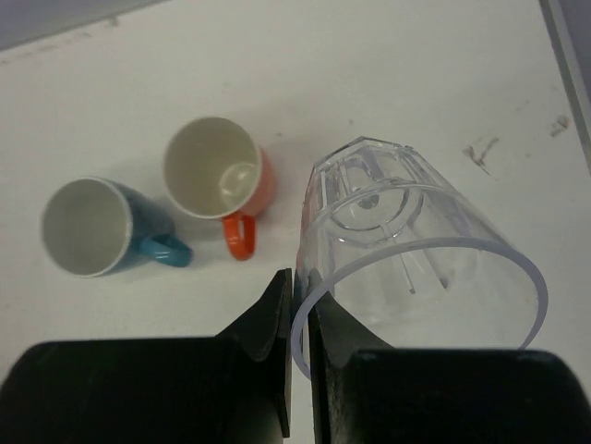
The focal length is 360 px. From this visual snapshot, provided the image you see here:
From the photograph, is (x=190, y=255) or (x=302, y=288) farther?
(x=190, y=255)

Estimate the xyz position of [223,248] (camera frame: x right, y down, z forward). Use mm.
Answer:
(-83, 21, 376)

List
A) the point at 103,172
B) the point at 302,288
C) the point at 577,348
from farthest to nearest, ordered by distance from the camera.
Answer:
the point at 103,172 → the point at 577,348 → the point at 302,288

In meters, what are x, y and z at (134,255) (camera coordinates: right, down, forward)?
(-0.138, 0.023, 0.297)

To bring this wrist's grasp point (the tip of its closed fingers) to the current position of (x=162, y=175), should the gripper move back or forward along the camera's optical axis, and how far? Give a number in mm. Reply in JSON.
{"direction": "forward", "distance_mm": 131}

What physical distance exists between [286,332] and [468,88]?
361 mm

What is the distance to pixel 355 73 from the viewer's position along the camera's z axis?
37.2cm

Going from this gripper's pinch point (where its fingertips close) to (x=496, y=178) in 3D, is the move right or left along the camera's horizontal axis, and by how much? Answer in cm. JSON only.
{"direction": "right", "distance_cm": 19.0}

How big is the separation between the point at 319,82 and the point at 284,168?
0.10 metres

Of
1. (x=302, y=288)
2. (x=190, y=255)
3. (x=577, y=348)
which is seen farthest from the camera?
(x=577, y=348)

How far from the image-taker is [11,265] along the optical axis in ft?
1.32

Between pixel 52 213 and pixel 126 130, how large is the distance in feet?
0.45

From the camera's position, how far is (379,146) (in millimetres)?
364

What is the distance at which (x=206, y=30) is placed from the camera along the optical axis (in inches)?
15.46

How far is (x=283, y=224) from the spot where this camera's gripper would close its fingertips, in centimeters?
22.3

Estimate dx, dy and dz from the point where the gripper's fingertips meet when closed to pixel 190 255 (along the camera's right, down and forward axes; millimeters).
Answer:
(-95, 6, 161)

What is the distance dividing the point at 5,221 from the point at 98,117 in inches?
6.26

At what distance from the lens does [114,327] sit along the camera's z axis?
0.38m

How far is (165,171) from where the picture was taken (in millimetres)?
283

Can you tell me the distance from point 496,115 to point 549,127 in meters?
0.05

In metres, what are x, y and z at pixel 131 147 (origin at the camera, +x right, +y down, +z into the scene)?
(-0.187, -0.087, 0.394)

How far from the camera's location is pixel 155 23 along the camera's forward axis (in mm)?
400

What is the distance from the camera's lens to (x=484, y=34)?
361mm

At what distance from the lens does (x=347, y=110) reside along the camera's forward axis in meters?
0.37

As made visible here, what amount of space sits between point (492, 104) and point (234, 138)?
0.835 feet

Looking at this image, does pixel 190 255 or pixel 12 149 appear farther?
pixel 12 149

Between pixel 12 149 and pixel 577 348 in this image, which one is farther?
pixel 12 149
